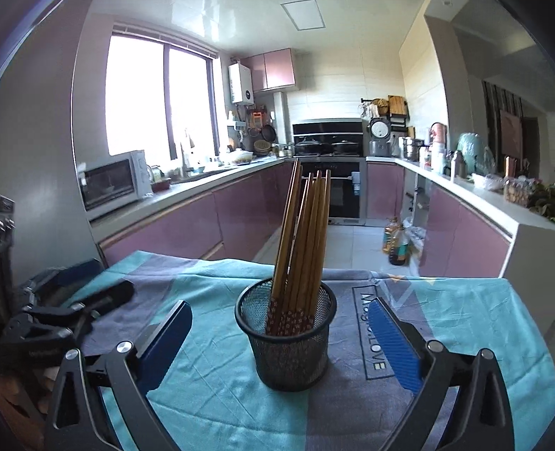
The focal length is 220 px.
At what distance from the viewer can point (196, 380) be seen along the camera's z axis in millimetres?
192

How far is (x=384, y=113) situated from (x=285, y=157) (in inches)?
55.05

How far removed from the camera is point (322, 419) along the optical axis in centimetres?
14.1

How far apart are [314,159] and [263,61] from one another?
151.9 cm

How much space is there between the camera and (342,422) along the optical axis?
0.437 ft

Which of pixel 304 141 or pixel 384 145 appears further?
pixel 304 141

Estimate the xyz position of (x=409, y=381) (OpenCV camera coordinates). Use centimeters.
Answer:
(5.2, 6.0, 5.7)

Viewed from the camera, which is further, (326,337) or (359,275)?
(359,275)

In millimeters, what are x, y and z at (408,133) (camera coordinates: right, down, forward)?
(1609, -1176, 2163)

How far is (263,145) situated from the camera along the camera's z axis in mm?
2709

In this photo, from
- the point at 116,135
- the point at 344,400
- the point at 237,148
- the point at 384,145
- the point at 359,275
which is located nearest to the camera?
the point at 344,400

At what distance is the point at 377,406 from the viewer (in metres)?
0.141

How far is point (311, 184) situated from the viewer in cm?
23.3

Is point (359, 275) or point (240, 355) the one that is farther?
point (359, 275)

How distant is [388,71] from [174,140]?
8.763 feet

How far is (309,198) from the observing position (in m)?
0.228

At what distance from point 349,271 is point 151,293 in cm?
36.9

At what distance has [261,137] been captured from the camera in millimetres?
2711

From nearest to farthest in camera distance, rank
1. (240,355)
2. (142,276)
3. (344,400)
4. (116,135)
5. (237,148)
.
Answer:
(344,400)
(240,355)
(142,276)
(116,135)
(237,148)

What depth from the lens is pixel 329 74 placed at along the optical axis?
2.285m

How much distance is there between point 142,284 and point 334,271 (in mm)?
374

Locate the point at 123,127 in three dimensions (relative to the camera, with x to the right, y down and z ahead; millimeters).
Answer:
(-1088, -724, 1147)

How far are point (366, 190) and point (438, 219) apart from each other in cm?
129.3
